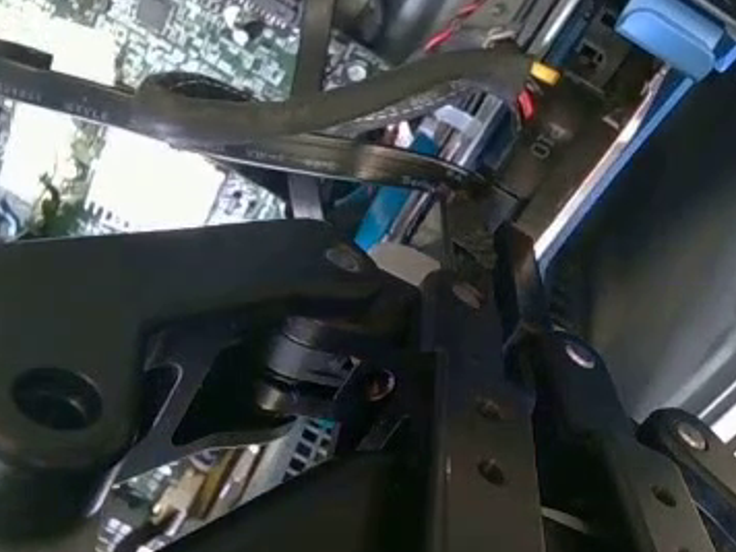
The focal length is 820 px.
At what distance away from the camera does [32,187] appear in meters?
0.345

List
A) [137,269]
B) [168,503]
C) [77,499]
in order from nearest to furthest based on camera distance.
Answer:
[77,499] < [137,269] < [168,503]

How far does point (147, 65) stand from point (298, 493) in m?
0.255

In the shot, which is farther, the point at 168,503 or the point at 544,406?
the point at 168,503

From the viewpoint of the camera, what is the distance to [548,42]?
13.4 centimetres

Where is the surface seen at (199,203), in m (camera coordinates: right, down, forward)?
(-0.064, -0.028, 0.324)

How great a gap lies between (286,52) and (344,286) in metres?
0.201

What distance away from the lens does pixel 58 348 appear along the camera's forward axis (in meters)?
0.076

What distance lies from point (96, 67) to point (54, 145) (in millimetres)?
41

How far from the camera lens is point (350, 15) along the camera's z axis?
280 millimetres

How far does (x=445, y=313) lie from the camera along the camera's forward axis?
0.352 ft

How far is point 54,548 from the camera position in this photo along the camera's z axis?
7.1 centimetres

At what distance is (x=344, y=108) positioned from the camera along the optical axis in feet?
0.427

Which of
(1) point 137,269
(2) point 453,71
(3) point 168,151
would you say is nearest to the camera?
(1) point 137,269

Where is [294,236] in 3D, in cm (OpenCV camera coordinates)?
(-0.9, -0.5, 11.1)

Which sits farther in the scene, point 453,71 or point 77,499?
point 453,71

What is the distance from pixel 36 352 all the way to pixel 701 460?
81mm

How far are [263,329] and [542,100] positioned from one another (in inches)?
2.56

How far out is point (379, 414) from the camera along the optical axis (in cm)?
10.7

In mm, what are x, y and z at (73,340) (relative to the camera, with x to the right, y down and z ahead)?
(-27, 6, 78)

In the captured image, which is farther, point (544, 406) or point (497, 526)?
point (544, 406)

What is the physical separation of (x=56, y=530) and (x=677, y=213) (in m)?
0.196

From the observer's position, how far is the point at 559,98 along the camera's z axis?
0.133 m
